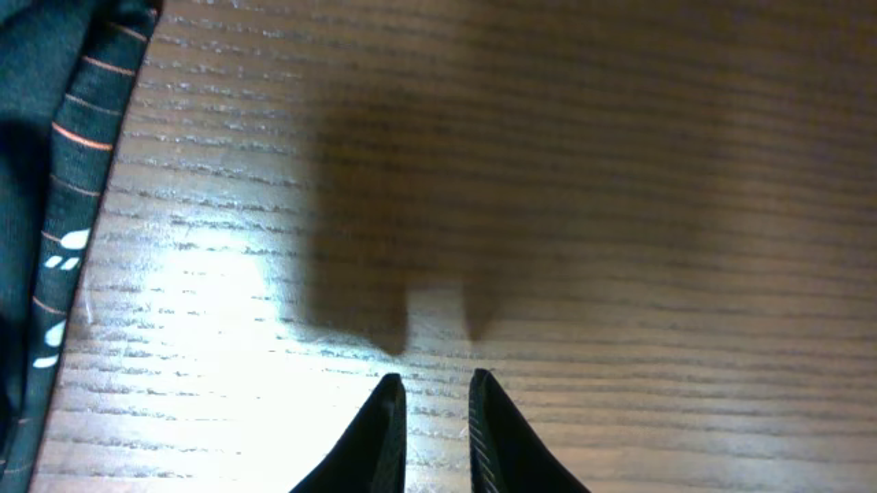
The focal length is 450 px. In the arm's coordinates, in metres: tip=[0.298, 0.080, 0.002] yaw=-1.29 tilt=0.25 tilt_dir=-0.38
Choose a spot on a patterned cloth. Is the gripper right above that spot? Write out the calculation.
Patterned cloth: pixel (71, 41)
Where the gripper would land: (424, 370)
Gap right in the picture ≈ -0.065 m
Gap up in the picture ≈ 0.073 m
Picture right, in the arm's axes = (cos(yaw), sin(yaw)) = (cos(-1.29), sin(-1.29)) = (0.277, -0.961)
Picture up, in the arm's axes = (-sin(yaw), cos(yaw)) = (0.961, 0.277)
Move = gap right * picture right + gap up * picture up = -0.065 * (0.277, -0.961) + 0.073 * (0.961, 0.277) = (0.052, 0.083) m
Goal = tip + move = (0.298, 0.080) + (0.052, 0.083) = (0.350, 0.163) m
Distance to move = sqrt(0.052^2 + 0.083^2) = 0.098 m
Lined up (within 0.02 m)? 0.098 >= 0.02, so no
